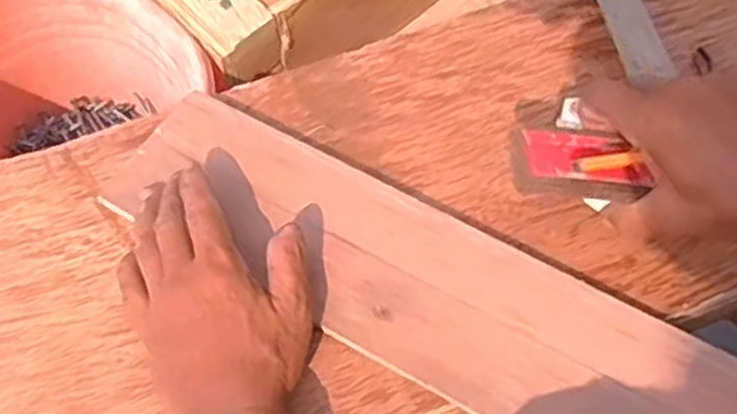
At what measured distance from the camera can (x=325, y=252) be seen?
475 mm

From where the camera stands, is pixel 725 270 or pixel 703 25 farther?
pixel 703 25

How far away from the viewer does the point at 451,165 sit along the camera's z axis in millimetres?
520

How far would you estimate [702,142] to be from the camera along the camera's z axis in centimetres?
38.8

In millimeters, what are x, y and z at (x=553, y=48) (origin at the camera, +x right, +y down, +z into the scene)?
(132, -114, 561)

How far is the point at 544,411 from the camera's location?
421 millimetres

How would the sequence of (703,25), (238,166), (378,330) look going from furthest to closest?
(703,25) > (238,166) > (378,330)

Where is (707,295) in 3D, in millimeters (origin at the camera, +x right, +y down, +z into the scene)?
(206, 54, 479)

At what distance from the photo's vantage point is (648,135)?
1.324 ft

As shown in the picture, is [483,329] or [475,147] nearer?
[483,329]

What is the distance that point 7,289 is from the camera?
18.72 inches

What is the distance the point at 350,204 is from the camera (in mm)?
490

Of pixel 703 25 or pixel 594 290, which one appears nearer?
pixel 594 290

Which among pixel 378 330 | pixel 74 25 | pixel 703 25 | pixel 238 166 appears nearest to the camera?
pixel 378 330

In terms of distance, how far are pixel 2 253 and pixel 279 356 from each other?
0.684ft

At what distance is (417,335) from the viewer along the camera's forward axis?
0.447 metres

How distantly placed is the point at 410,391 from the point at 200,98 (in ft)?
0.799

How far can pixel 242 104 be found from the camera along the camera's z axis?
546 mm

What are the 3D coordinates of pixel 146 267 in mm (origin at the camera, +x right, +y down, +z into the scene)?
(-129, 35, 445)

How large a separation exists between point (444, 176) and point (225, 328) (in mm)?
187

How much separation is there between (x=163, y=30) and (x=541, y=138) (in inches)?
13.02

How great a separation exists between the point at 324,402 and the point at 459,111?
0.223 m

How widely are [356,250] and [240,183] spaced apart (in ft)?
0.295
